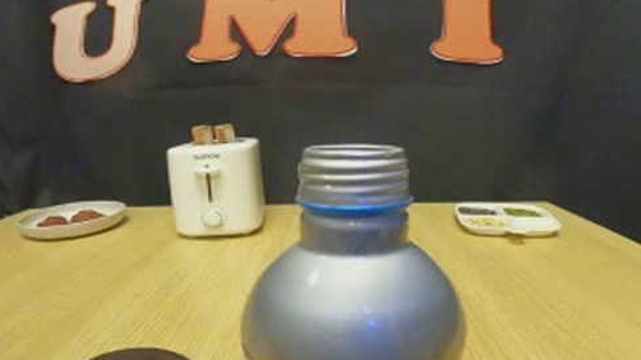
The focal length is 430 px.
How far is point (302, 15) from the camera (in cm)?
82.6
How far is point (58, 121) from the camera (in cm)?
92.7
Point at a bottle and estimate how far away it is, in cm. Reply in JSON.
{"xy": [351, 316], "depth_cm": 11.5}
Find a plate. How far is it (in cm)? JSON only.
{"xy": [109, 220], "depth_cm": 73.0}
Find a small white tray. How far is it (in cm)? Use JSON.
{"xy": [486, 217], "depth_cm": 68.1}
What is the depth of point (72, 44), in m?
0.862
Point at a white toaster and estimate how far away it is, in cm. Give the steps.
Location: (215, 184)
Edge pixels: (169, 186), (261, 176)
Size in pixels = √((261 − 169)² + (186 − 176)²) = 93 px
Actual size ≈ 15.6 cm
Depth = focal length × actual size / size in pixels = 430 × 15.6 / 93 = 72.1 cm
